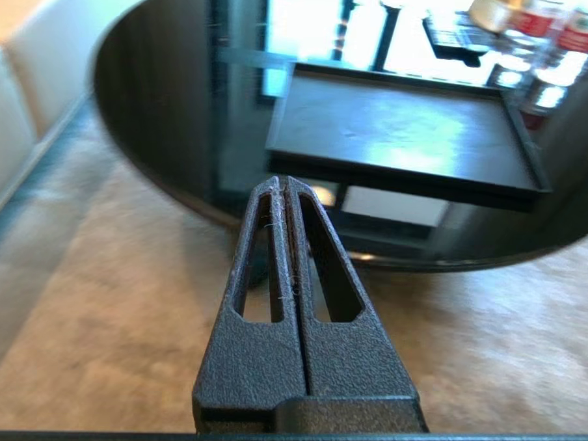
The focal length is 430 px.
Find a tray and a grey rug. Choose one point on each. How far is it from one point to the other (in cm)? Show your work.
Tray: at (376, 129), depth: about 61.4 cm
Grey rug: at (53, 343), depth: about 84.4 cm
Gap in the image plane: about 68.5 cm
Depth gap = 84.4 - 61.4 = 23.0 cm
Straight-line distance = sqrt(gap in the image plane^2 + depth gap^2) = sqrt(68.5^2 + 23.0^2) = 72.3 cm
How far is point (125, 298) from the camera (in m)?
0.92
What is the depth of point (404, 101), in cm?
66.3
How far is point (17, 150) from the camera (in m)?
0.96
